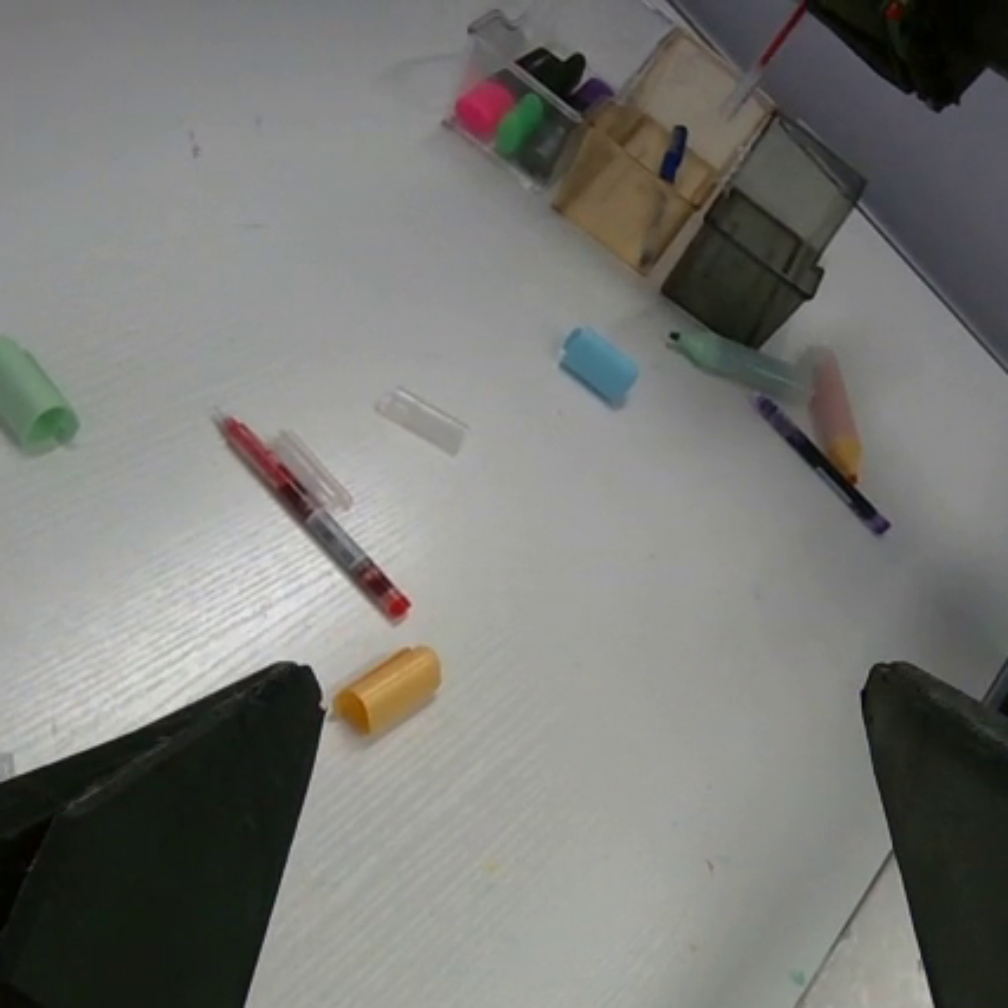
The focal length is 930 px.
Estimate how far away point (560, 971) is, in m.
0.367
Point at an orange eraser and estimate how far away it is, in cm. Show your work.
Pixel: (385, 685)
Endpoints: (346, 724), (439, 659)
Apparent size = √((439 - 346)² + (724 - 659)²) = 113 px
Actual size ≈ 4.4 cm
Depth = focal length · actual size / apparent size = 930 · 4.4 / 113 = 36.2 cm
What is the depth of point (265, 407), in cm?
41.5
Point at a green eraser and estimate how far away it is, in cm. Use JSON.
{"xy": [20, 393], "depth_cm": 34.8}
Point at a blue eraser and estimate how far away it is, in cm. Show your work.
Pixel: (600, 364)
Endpoints: (564, 339), (632, 391)
Apparent size = √((632 - 564)² + (391 - 339)²) = 86 px
Actual size ≈ 4.6 cm
Depth = focal length · actual size / apparent size = 930 · 4.6 / 86 = 49.7 cm
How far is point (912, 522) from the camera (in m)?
0.594
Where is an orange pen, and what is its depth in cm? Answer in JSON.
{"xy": [832, 409], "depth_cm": 59.4}
